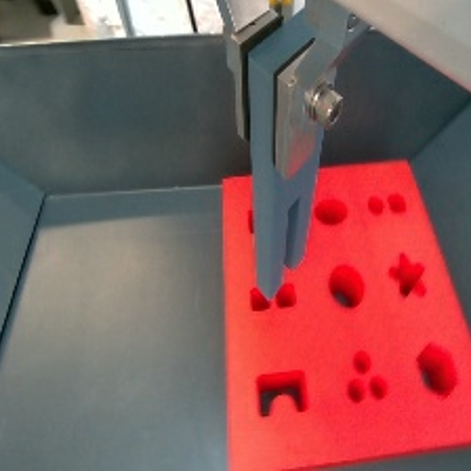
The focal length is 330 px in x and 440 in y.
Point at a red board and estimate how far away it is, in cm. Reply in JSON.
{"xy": [364, 350], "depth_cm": 30.2}
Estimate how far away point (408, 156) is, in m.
0.451
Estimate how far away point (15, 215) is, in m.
0.397
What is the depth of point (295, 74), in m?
0.118
